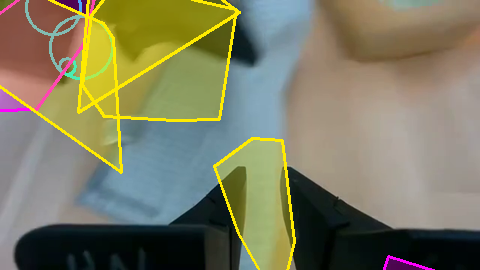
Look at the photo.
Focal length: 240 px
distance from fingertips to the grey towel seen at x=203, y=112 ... 4.8 inches
